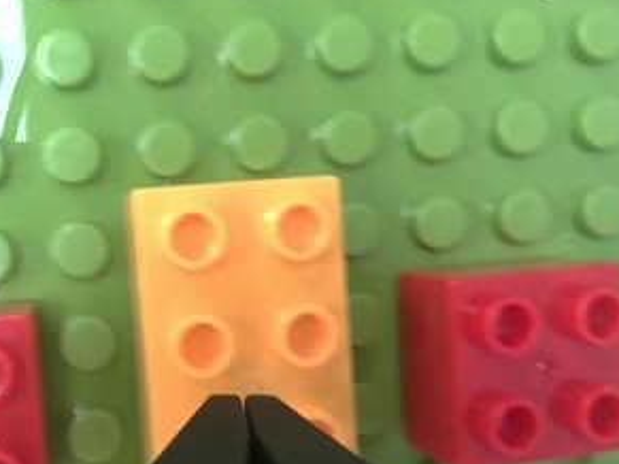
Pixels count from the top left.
Measured from the camera, the farther of point column 524, row 462 and the yellow brick @ column 237, row 292 is point column 524, row 462.
Seen from the camera, point column 383, row 399 lies at a depth of 16.3 centimetres.
The estimated distance from point column 541, row 126 to point column 120, row 171 is 7.9 centimetres.
Point column 239, row 126 has a depth from the camera of 15.2 centimetres.
The image puts point column 237, row 290 at a depth of 13.1 centimetres.
Point column 120, row 171 is at a depth of 14.8 centimetres.
